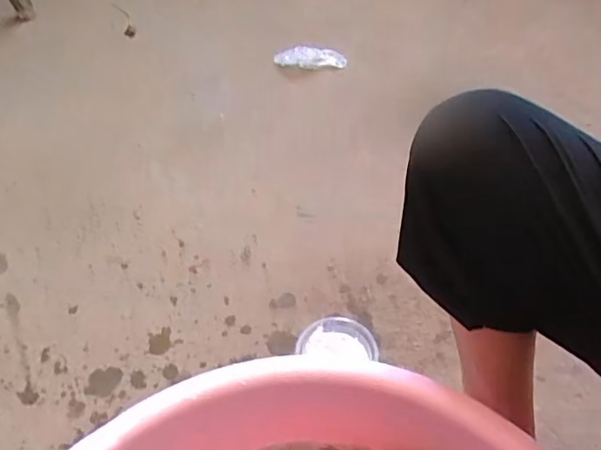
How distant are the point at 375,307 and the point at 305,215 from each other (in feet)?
0.73

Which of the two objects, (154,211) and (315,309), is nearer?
(315,309)

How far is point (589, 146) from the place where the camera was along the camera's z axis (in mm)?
386

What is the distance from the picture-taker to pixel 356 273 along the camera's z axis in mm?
854

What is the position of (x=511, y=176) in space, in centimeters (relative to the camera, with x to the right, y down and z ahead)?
(17.2, -3.9, 41.2)

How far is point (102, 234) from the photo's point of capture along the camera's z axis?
911mm

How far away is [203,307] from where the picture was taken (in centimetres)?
82.1

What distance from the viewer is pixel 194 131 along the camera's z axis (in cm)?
105.0

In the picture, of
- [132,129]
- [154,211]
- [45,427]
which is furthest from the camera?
[132,129]

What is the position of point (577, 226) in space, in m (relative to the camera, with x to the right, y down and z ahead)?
(0.217, 0.001, 0.394)

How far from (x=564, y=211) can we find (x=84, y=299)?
0.71m

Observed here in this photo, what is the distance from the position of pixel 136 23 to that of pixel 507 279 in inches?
44.30

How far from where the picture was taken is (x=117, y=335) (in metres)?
0.79

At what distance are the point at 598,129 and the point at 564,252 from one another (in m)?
0.94

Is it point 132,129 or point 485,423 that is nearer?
point 485,423

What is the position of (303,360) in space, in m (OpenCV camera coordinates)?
(0.003, 0.139, 0.530)

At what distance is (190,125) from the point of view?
1.05 m

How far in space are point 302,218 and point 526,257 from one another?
0.54 metres

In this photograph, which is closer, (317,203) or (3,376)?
(3,376)

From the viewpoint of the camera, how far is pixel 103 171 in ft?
3.27

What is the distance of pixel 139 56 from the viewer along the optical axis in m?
1.18

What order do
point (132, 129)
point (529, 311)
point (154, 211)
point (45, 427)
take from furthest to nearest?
1. point (132, 129)
2. point (154, 211)
3. point (45, 427)
4. point (529, 311)

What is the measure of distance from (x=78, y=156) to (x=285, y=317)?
0.54 m
